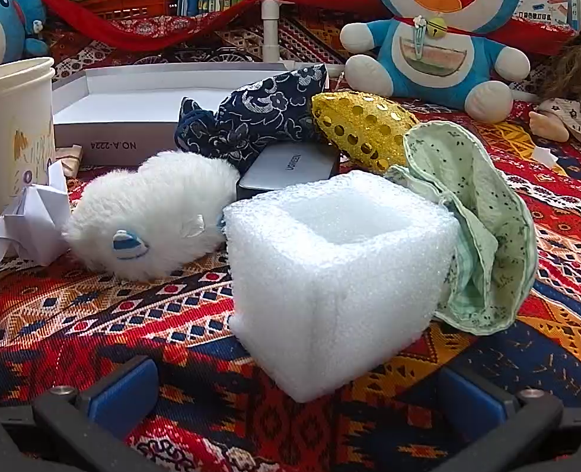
How far from the camera would you say the green dotted cloth near [478, 233] is in centimetres? No need to be exact.
15 cm.
How far off is the white shallow box near [128, 96] from whoever took this picture in centimetres? No need to be exact.
47 cm.
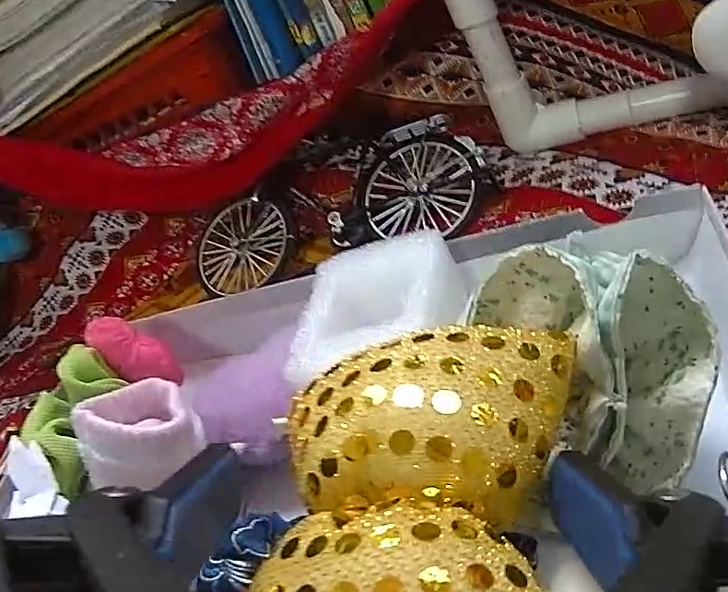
How far from the camera would you say the gold sequin bow near [425, 413] is in centimetres? No need to be exact.
16 cm.
How far off is the surface at [380, 441] from whoever took this picture in centimetres? No need to be exact.
16 cm.
